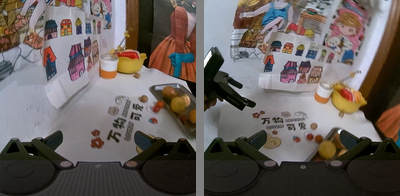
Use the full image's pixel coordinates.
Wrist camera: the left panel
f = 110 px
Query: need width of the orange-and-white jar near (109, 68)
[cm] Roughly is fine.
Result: 8 centimetres
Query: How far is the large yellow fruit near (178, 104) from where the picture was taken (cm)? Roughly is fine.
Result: 28 centimetres
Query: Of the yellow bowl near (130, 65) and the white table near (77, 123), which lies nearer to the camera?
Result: the white table
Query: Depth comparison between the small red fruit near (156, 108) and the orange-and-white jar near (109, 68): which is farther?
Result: the orange-and-white jar
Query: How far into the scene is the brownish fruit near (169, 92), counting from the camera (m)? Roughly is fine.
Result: 0.36 metres
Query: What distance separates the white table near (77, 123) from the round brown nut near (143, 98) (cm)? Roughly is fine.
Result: 23 centimetres
